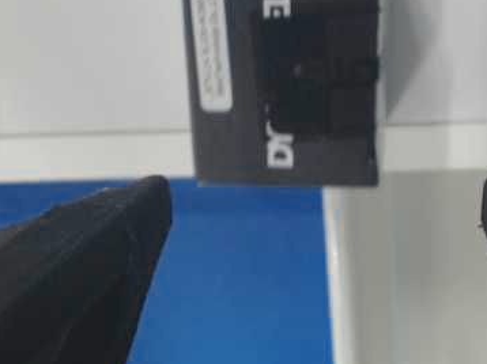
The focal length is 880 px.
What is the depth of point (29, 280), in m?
0.099
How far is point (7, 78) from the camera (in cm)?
28.0
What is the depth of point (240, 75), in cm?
21.7
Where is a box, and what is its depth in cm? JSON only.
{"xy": [280, 78], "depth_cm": 21.6}
